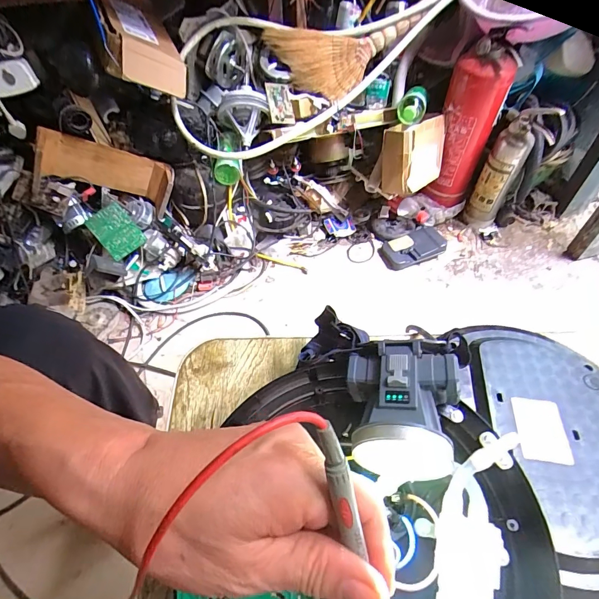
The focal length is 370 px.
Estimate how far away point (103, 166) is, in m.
0.875
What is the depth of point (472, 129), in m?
0.954
